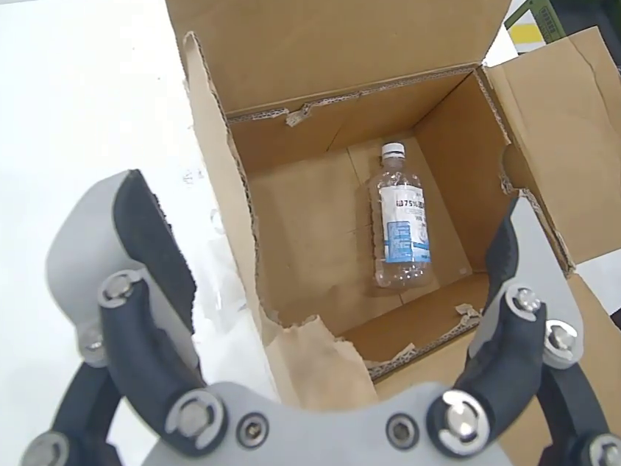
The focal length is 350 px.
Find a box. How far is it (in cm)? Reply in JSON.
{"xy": [312, 59], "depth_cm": 28.4}
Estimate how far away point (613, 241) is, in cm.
34.4
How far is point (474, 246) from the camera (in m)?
0.47
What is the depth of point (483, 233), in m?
0.44
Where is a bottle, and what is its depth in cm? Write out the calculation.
Location: (400, 235)
Opposite edges: (395, 143), (403, 289)
Span in the image = √((403 − 395)² + (289 − 143)²) = 146 px
Actual span ≈ 17.2 cm
Depth = focal length × actual span / span in the image = 350 × 17.2 / 146 = 41.2 cm
